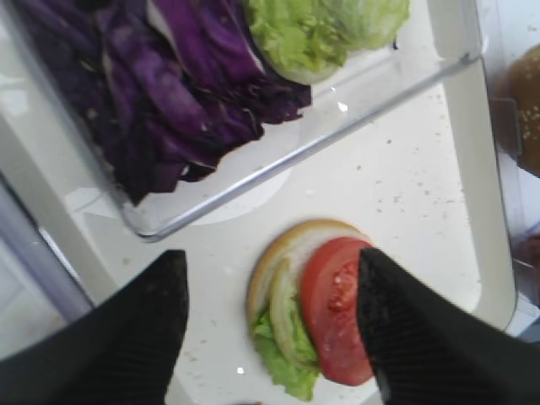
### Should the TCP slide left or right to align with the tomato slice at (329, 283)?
Right

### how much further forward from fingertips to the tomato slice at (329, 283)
8.7 cm

